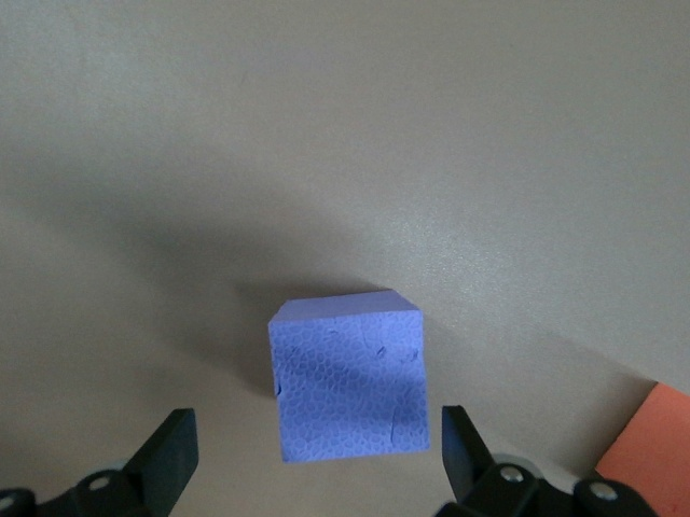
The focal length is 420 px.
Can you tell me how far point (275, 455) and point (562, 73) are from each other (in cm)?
25.9

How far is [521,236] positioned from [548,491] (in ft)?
0.486

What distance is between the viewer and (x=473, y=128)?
0.222m

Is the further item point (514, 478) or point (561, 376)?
point (561, 376)

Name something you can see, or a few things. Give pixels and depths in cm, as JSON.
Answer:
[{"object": "purple cube", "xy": [349, 374], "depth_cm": 16.7}]

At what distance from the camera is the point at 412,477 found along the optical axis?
0.231 meters

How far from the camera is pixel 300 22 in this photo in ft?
0.711

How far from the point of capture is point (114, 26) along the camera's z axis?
0.704 ft

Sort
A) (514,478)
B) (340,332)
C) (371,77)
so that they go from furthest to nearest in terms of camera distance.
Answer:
(371,77) → (340,332) → (514,478)

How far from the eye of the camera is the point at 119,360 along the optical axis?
222mm

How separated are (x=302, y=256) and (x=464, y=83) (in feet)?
0.414

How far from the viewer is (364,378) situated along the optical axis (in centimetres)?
16.7

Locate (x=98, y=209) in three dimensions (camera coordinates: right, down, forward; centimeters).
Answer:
(-13.1, -2.7, 21.9)

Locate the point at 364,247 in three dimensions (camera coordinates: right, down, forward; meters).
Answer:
(0.009, -0.007, 0.223)

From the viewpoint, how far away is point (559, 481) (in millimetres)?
233

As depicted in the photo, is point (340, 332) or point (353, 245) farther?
point (353, 245)

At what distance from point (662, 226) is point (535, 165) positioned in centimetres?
7.9

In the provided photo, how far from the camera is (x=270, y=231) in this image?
0.727 ft
